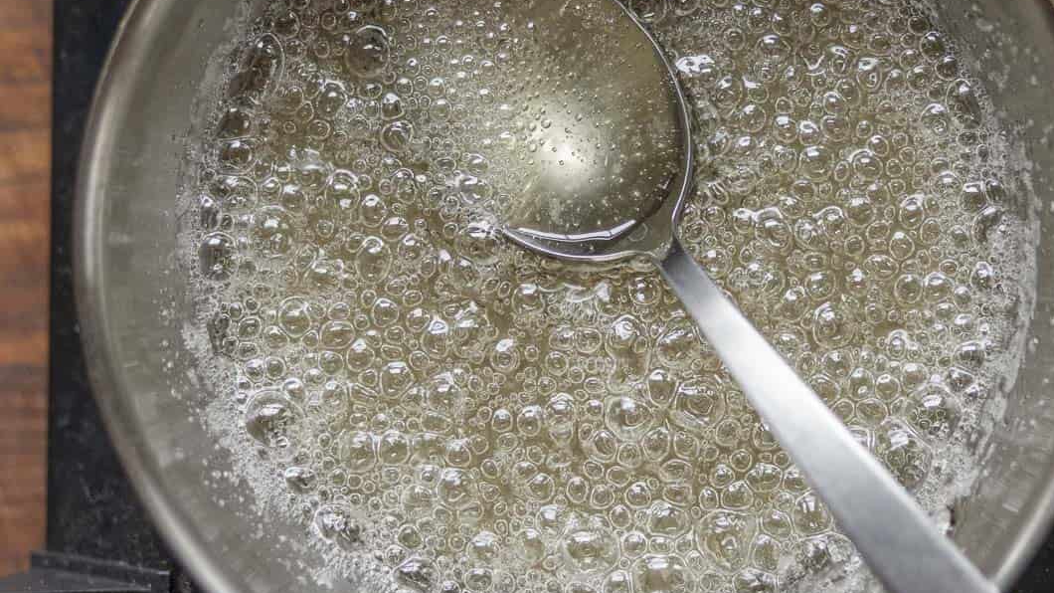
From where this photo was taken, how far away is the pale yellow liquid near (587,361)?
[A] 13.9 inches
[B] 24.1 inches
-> A
